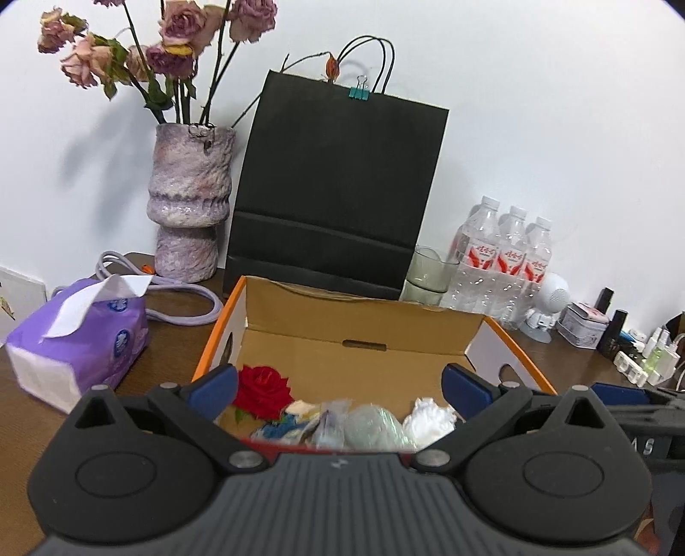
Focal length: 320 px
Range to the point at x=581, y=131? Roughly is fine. 45 cm
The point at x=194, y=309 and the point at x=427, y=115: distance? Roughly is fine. 40 cm
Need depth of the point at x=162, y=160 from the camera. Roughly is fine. 37 cm
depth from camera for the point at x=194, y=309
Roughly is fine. 39 cm
